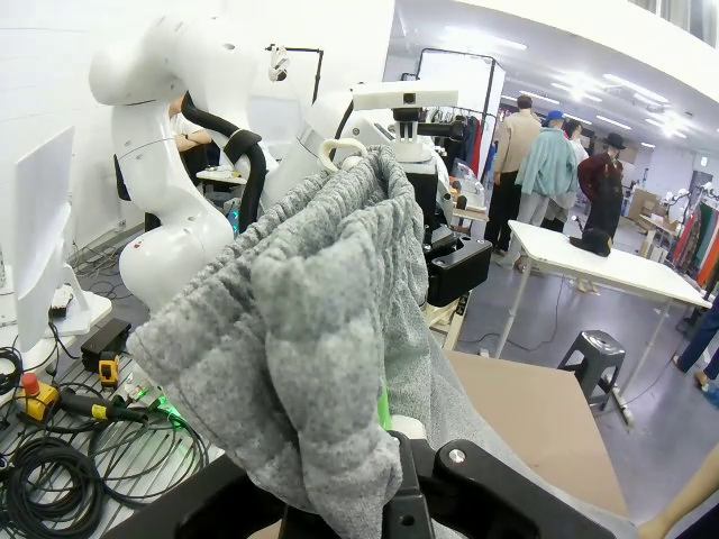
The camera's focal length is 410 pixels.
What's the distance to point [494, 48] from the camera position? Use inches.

That's 182 in.

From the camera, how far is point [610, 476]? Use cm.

Roughly 56 cm from the viewpoint.

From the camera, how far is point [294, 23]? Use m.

Looks like 3.38 m.

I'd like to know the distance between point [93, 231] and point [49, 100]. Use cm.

Roughly 116 cm in a straight line.

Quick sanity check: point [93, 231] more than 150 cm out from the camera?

Yes

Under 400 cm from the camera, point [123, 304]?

Yes

